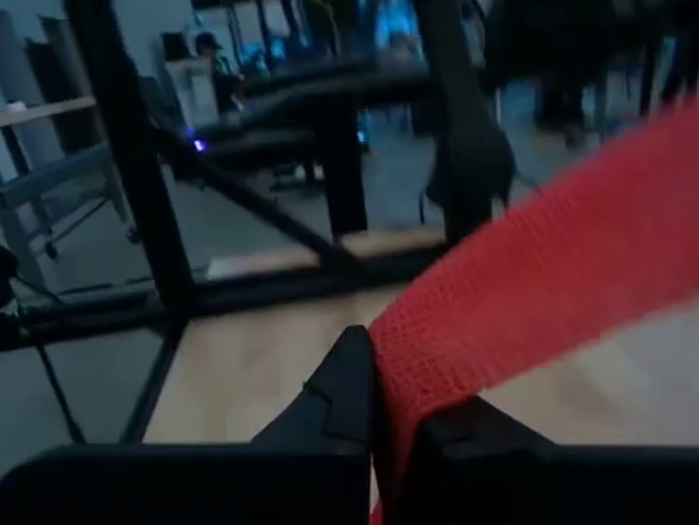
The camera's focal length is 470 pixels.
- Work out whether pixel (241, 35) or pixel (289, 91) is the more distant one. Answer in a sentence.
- Pixel (241, 35) is farther.
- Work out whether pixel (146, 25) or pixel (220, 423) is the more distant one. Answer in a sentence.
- Pixel (146, 25) is farther.
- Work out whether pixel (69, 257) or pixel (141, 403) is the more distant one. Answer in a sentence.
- Pixel (69, 257) is farther.
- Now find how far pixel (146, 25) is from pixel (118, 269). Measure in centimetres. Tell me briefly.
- Close to 324 centimeters.
